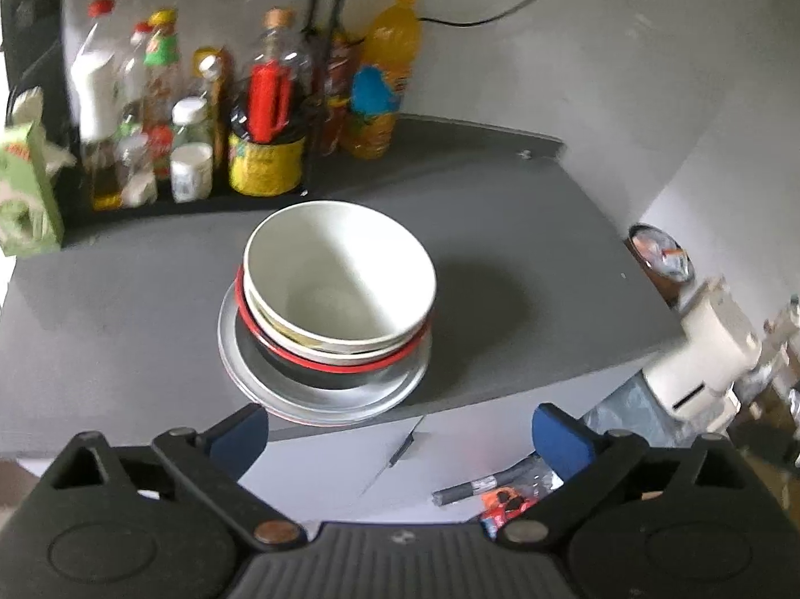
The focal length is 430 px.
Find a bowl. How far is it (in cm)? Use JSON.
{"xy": [334, 274], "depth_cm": 40.2}
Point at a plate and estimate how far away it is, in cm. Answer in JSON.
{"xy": [286, 398], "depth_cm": 34.2}
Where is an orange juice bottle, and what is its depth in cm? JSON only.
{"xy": [394, 35], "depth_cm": 51.2}
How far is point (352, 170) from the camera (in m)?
0.643
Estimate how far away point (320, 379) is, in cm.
33.5
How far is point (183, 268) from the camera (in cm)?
44.4
